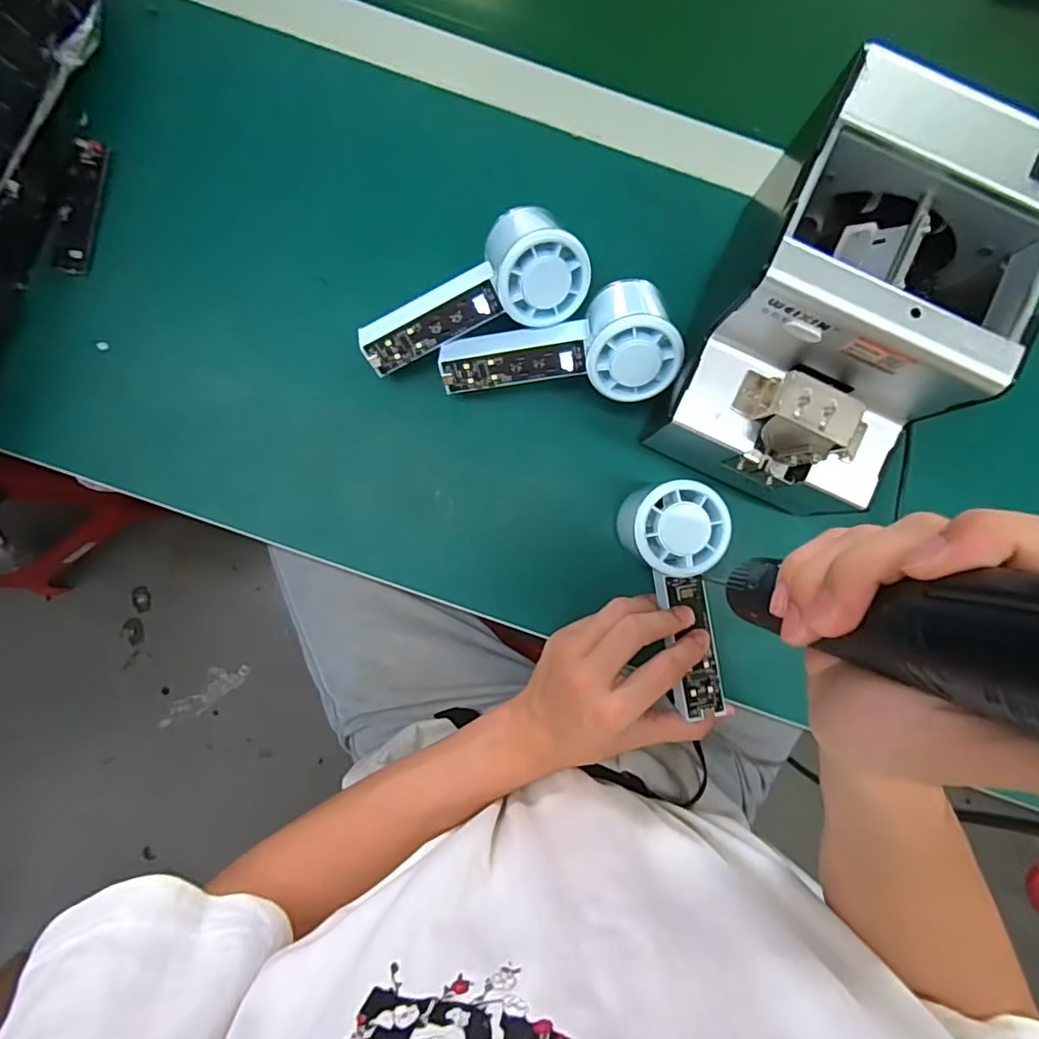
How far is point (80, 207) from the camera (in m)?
0.38
